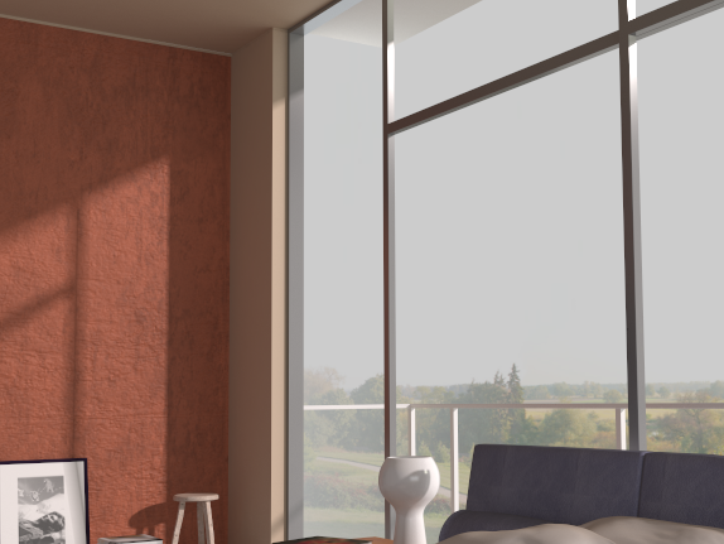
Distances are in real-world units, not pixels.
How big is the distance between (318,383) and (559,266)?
18.1 feet

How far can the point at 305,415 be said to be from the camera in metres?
23.2

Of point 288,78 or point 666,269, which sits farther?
point 666,269

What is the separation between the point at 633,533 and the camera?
2.75m

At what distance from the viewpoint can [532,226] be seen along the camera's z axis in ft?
74.8

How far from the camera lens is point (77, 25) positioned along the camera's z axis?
6.29 meters

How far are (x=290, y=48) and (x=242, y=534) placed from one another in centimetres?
270

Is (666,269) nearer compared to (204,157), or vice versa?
(204,157)

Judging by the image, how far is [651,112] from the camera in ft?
74.2

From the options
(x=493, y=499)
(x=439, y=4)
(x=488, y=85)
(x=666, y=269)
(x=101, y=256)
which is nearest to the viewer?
(x=493, y=499)

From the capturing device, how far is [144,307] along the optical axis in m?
6.34

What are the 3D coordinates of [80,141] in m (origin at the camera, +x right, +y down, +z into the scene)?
(-1.52, -0.70, 6.26)

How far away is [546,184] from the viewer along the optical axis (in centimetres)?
2283

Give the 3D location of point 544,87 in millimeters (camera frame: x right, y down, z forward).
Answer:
(3785, -3824, 23069)

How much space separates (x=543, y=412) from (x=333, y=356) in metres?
4.46

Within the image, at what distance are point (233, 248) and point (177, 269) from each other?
1.15 ft

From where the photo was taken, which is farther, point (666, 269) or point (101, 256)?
point (666, 269)

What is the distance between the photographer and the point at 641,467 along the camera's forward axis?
3.11 meters

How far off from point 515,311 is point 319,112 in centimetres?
589

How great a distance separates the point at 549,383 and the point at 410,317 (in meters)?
3.15

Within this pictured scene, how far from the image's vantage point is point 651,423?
21938mm

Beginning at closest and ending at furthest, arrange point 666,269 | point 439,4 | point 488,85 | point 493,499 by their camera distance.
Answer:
1. point 493,499
2. point 488,85
3. point 439,4
4. point 666,269

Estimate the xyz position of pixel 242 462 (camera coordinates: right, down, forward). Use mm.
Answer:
(-660, 1064, 6307)
